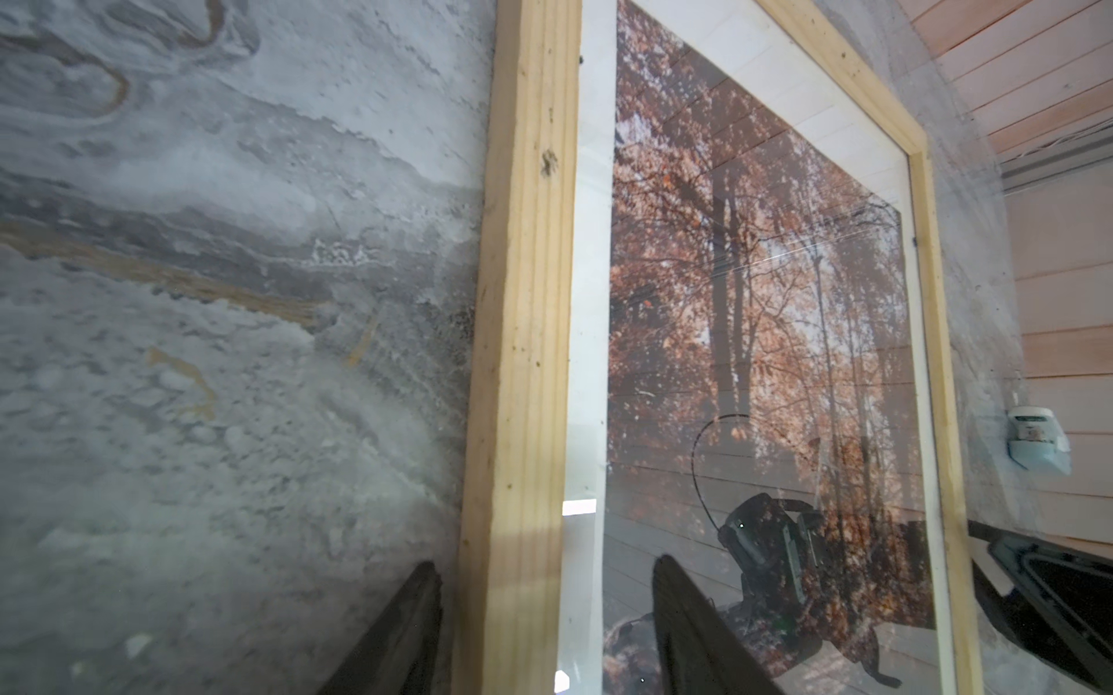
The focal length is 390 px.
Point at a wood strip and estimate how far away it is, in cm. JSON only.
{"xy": [504, 650], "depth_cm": 8.9}
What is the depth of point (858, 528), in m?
0.200
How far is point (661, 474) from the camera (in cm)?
13.4
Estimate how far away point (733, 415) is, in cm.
15.7
